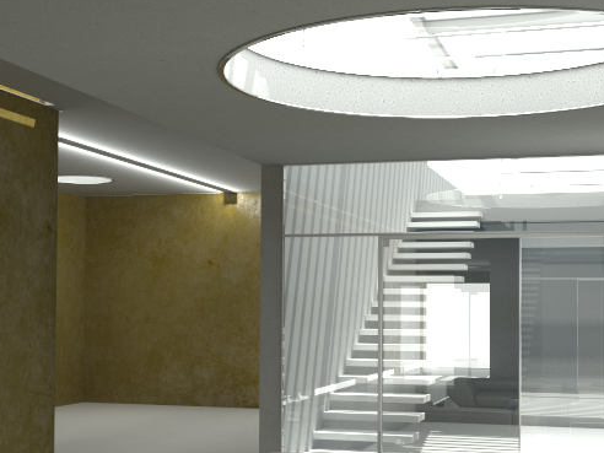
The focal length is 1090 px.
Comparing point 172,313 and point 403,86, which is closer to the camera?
point 403,86

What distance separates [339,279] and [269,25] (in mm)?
4404

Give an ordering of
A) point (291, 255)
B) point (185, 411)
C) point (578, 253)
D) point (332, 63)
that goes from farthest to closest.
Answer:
point (185, 411) → point (291, 255) → point (578, 253) → point (332, 63)

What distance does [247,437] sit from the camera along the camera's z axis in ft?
41.5

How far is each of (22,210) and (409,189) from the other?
10.8ft

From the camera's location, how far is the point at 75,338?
16994 millimetres

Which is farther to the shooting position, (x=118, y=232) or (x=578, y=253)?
(x=118, y=232)

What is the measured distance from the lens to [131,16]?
4.49 metres

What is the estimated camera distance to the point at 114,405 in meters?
16.6

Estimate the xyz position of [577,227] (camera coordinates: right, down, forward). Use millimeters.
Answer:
(2090, 12, 8328)

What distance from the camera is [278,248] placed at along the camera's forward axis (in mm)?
8980

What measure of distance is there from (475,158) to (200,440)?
5.42m

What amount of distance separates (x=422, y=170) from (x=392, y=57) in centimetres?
241

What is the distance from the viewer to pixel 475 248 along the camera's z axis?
8.49m

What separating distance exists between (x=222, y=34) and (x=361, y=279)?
425cm

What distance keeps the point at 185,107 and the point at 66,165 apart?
753 centimetres

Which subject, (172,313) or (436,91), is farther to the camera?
(172,313)

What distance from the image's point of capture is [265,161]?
8839mm

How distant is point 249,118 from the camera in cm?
686

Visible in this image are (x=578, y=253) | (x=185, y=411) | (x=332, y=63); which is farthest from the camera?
(x=185, y=411)

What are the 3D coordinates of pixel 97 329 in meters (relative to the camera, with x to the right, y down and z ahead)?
(-3.26, 1.64, 17.21)

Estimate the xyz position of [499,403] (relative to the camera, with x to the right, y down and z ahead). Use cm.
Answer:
(151, 136, 835)

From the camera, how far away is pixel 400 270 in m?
8.65
